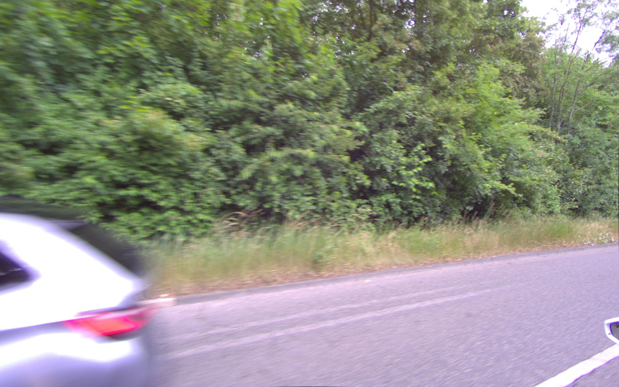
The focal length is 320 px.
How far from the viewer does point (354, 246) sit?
6.66 m

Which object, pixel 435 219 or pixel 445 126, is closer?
pixel 445 126

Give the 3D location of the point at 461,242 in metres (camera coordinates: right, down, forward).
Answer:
(3.72, 1.12, 7.90)

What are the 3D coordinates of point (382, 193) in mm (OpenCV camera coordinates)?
(1753, -59, 7886)

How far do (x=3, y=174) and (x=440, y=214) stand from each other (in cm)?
932

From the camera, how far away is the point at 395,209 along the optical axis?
8.38 meters

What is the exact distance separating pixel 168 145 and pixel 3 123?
2.11 meters

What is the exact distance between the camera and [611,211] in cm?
1328

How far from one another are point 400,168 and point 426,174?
1.05m

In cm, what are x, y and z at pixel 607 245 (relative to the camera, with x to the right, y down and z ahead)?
(957, 155, 1029)

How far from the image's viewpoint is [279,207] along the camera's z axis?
626 centimetres

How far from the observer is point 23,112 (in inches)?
188

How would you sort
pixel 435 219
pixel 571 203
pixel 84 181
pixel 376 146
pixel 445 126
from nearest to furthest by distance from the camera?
1. pixel 84 181
2. pixel 376 146
3. pixel 445 126
4. pixel 435 219
5. pixel 571 203

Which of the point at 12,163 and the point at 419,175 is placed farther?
the point at 419,175

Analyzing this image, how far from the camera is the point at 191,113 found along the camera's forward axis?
5.89 metres

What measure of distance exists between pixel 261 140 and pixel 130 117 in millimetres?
2255

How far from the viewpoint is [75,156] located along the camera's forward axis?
15.6 ft

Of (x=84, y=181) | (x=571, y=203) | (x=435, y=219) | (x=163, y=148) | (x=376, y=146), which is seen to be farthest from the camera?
(x=571, y=203)

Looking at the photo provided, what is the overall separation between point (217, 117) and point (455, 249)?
6.01 m

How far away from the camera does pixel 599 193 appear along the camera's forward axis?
481 inches

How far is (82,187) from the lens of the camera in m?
4.69

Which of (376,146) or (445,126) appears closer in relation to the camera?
(376,146)

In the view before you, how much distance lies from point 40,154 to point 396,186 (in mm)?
7103
